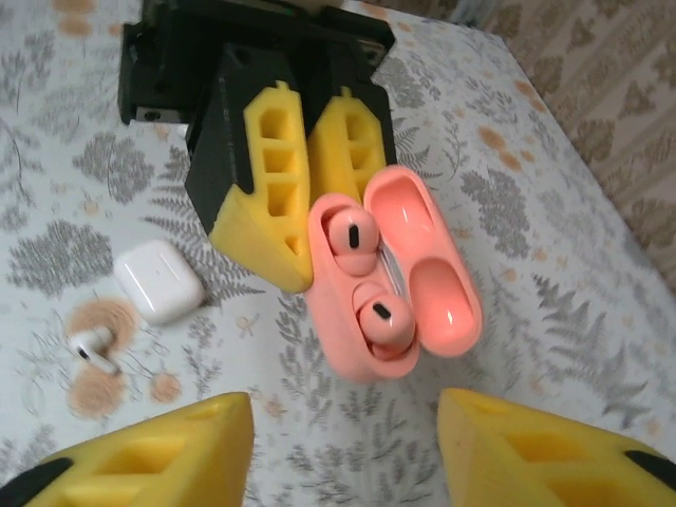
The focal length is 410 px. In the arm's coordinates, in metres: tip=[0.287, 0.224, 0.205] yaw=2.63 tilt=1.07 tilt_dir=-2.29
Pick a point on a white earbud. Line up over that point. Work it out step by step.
White earbud: at (88, 343)
Going straight down, the gripper lands at: (232, 485)
Gap right in the picture ~ -0.096 m
Gap up in the picture ~ 0.071 m
Picture right, in the arm's axes = (cos(yaw), sin(yaw)) = (cos(2.63), sin(2.63)) = (-0.872, 0.490)
Picture up, in the arm's axes = (-sin(yaw), cos(yaw)) = (-0.490, -0.872)
Move = gap right * picture right + gap up * picture up = -0.096 * (-0.872, 0.490) + 0.071 * (-0.490, -0.872) = (0.049, -0.109) m
Target = tip + move = (0.287, 0.224) + (0.049, -0.109) = (0.336, 0.115) m
Distance to move = sqrt(0.049**2 + (-0.109)**2) = 0.120 m
Lined up to begin with (within 0.02 m)? 0.120 >= 0.02, so no
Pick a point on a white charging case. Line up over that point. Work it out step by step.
White charging case: at (153, 274)
Going straight down, the gripper lands at: (232, 485)
Gap right in the picture ~ -0.070 m
Gap up in the picture ~ 0.121 m
Picture right, in the arm's axes = (cos(yaw), sin(yaw)) = (cos(2.63), sin(2.63)) = (-0.872, 0.490)
Picture up, in the arm's axes = (-sin(yaw), cos(yaw)) = (-0.490, -0.872)
Move = gap right * picture right + gap up * picture up = -0.070 * (-0.872, 0.490) + 0.121 * (-0.490, -0.872) = (0.002, -0.140) m
Target = tip + move = (0.287, 0.224) + (0.002, -0.140) = (0.289, 0.084) m
Distance to move = sqrt(0.002**2 + (-0.140)**2) = 0.140 m
Lined up to begin with (within 0.02 m)? 0.140 >= 0.02, so no
